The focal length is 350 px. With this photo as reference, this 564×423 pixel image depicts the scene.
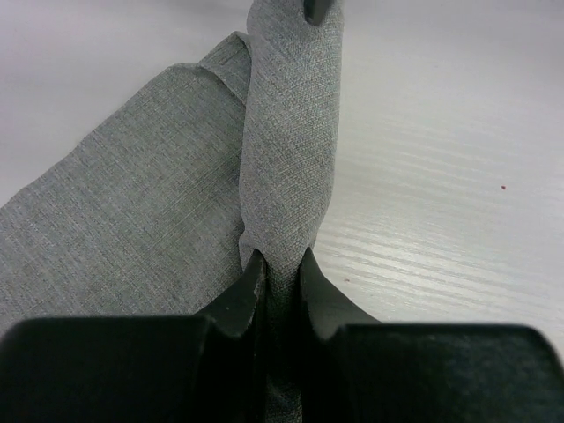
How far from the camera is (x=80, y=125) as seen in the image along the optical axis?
0.186 meters

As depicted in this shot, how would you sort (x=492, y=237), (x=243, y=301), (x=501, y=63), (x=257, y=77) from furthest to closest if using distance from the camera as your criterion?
(x=501, y=63)
(x=492, y=237)
(x=257, y=77)
(x=243, y=301)

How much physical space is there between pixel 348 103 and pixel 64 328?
181 mm

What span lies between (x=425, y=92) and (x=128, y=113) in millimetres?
165

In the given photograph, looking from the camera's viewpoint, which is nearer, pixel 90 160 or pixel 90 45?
pixel 90 160

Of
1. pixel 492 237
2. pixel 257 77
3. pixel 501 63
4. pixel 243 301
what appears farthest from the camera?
pixel 501 63

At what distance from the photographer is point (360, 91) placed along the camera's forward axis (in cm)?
19.3

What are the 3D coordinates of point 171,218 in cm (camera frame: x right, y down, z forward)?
(-5.7, 0.3, 17.1)

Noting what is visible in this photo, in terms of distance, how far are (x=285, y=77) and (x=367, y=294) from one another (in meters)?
0.104

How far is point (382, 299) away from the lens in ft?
0.533

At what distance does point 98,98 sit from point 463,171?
0.203m

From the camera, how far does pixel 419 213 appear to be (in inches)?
6.85

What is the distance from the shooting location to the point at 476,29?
205mm

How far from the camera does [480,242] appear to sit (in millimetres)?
170

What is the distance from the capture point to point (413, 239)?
170 mm

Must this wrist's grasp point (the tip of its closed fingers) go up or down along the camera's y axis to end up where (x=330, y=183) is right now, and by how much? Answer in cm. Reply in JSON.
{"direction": "up", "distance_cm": 3.1}

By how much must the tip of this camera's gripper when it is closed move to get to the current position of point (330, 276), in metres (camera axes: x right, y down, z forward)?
(0.023, 0.012, 0.016)

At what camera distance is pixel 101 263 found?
165 millimetres

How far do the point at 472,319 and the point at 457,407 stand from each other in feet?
0.501

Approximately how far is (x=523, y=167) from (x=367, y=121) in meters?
0.085

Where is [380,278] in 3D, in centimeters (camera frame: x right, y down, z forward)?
(4.5, 3.1, 16.5)

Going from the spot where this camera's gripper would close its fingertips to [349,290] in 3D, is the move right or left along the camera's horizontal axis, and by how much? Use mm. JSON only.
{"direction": "right", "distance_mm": 31}

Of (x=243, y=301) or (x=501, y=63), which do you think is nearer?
(x=243, y=301)

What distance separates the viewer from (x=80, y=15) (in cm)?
20.6

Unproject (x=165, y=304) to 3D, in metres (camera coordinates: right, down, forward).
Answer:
(-0.056, 0.042, 0.159)

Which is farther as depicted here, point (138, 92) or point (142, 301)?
point (138, 92)

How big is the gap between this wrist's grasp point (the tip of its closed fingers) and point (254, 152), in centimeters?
4.6
